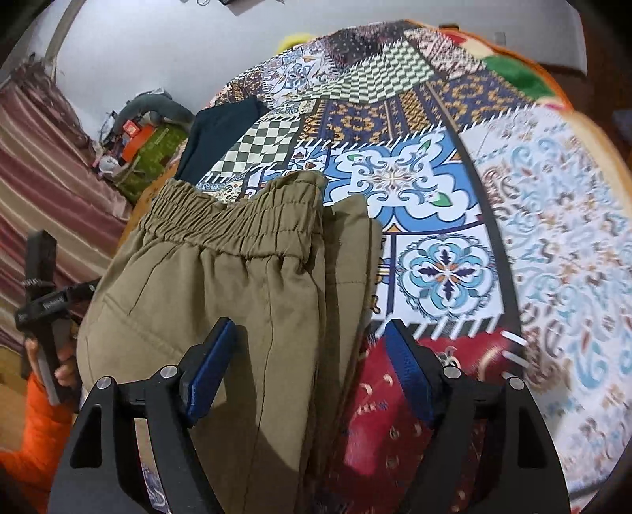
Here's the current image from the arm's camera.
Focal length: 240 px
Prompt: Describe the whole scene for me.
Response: A black gripper reaches towards folded clothing with an elastic waist, lying on a surface covered in brightly patterned fabric. A dark folded cloth lies further back, and a striped curtain or cloth hangs on the left. A hand with an orange sleeve holds another black device at the left edge.

Prompt: So how far away from us is the pants @ (221, 285) in this picture, in cm? Return JSON.
Response: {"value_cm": 13.8}

Prompt: What's the depth of the surface at (464, 310) in this frame, in cm? Return JSON.
Response: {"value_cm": 10.8}

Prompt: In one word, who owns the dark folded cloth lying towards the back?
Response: Unknown.

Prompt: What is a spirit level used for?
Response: A spirit level is used to check whether a surface is perfectly horizontal or vertical.

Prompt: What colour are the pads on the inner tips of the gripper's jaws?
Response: The pads on the jaw tips are blue.

